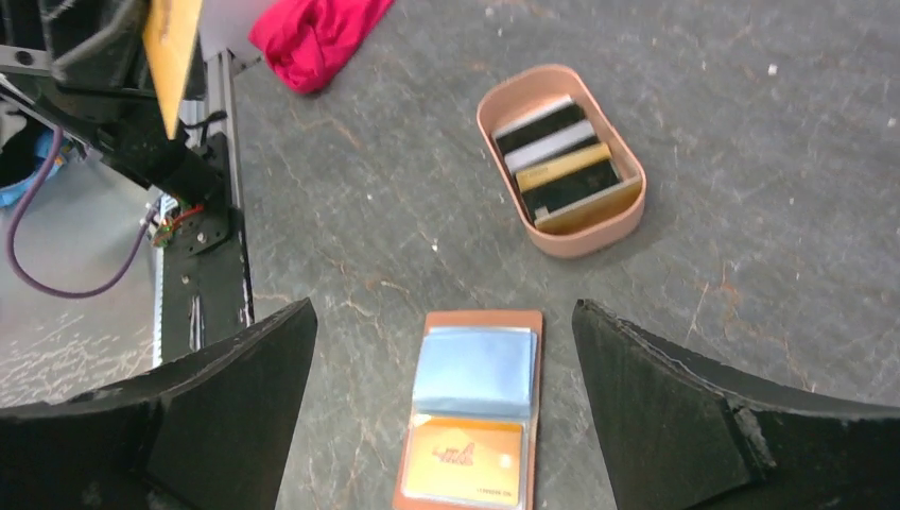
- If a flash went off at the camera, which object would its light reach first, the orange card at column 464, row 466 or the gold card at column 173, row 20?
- the gold card
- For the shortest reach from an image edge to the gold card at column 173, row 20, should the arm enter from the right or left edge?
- left
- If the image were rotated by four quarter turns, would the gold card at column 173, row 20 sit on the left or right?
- left
